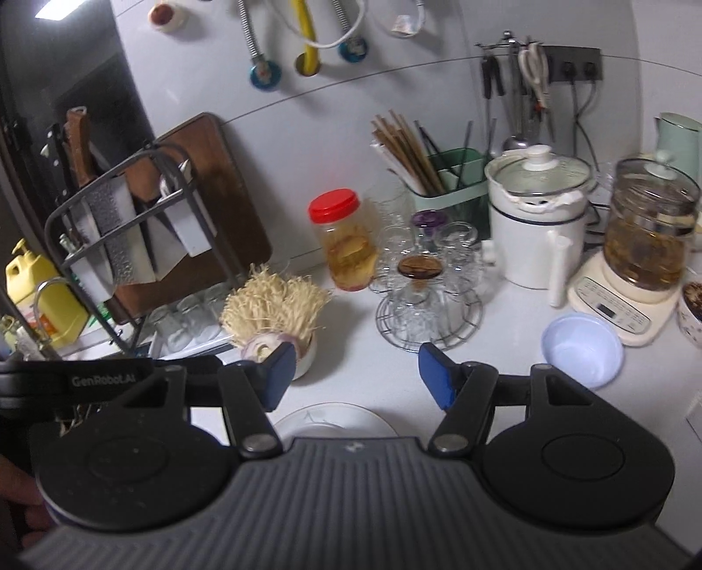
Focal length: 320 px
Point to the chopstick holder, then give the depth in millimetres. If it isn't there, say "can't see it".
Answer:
(453, 179), 545 mm
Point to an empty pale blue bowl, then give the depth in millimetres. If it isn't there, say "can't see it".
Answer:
(582, 351), 360 mm
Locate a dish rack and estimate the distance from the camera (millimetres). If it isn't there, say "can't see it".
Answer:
(120, 228), 395 mm
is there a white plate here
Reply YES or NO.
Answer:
YES
